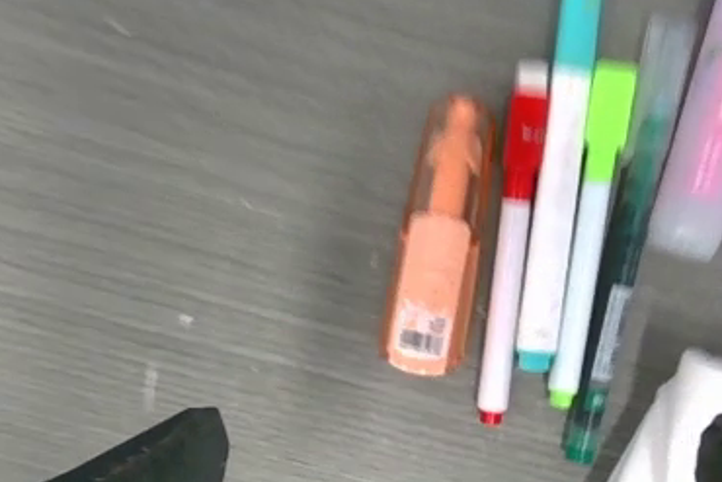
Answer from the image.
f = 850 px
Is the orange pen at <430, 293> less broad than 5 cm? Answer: yes
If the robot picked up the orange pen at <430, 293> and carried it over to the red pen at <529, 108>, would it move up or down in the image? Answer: up
